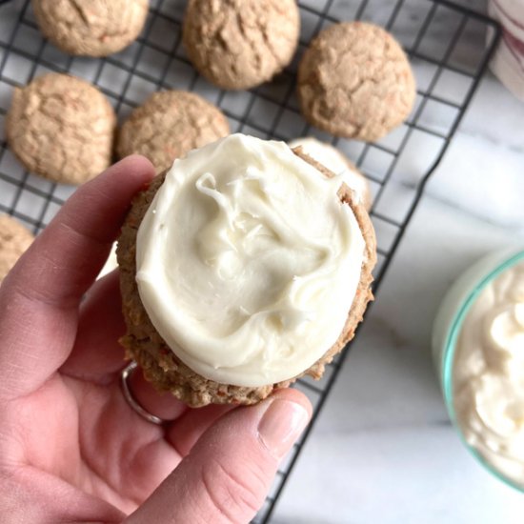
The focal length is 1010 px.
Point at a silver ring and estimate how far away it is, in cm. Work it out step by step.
Location: (133, 400)
Opposite edges: (123, 370), (157, 425)
Size in pixels = sqrt((157 - 123)^2 + (425 - 370)^2) = 65 px
Physical size: about 2.1 cm
Depth = focal length * physical size / size in pixels = 1010 * 2.1 / 65 = 32.6 cm
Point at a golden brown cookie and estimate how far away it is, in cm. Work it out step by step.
Location: (161, 353)
Opposite edges: (121, 342), (371, 273)
Size in pixels = sqrt((371 - 121)^2 + (342 - 273)^2) = 259 px
Physical size: about 6.7 cm
Depth = focal length * physical size / size in pixels = 1010 * 6.7 / 259 = 26.1 cm
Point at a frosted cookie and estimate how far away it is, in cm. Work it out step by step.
Location: (243, 272)
Opposite edges: (157, 388), (319, 165)
Size in pixels = sqrt((319 - 157)^2 + (388 - 165)^2) = 276 px
Physical size: about 6.8 cm
Depth = focal length * physical size / size in pixels = 1010 * 6.8 / 276 = 24.9 cm
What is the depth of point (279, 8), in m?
0.350
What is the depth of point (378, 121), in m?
0.353
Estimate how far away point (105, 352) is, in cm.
32.8
